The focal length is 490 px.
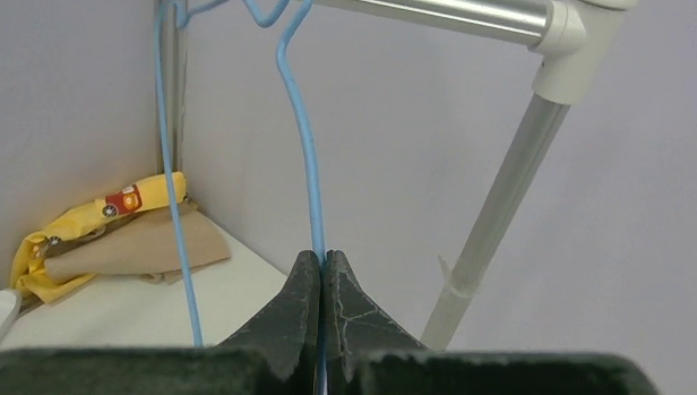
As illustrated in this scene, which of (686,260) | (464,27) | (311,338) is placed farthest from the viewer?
(686,260)

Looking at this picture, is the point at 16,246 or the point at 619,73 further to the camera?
the point at 16,246

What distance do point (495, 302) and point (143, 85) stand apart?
0.575 meters

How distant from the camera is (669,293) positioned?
1.577 ft

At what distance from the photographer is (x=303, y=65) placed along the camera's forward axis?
0.613 m

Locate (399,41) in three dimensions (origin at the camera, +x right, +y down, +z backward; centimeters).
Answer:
(5.5, -16.8, -52.9)

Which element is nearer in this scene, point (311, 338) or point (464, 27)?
point (311, 338)

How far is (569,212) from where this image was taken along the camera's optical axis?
0.501 metres

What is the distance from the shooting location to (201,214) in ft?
2.827

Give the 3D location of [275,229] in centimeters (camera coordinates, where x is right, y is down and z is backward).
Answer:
(-11.6, 5.0, -77.1)

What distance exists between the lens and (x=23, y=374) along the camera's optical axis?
3.2 cm

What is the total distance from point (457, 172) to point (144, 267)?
0.468 metres

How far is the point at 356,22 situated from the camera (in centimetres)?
54.8

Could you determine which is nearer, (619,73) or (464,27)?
(464,27)

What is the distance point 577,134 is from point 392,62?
205 mm

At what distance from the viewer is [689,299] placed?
0.472m

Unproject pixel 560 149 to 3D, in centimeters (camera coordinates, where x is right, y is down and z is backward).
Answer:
(20.5, -4.6, -48.2)

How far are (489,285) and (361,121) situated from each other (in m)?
0.250

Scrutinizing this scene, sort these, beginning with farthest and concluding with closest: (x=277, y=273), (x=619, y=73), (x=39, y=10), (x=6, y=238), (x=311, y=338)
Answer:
(x=277, y=273)
(x=6, y=238)
(x=39, y=10)
(x=619, y=73)
(x=311, y=338)

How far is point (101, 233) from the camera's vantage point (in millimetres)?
702

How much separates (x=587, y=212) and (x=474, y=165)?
0.397ft

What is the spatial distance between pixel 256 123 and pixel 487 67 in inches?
13.51

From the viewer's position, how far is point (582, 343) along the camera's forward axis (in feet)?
1.812
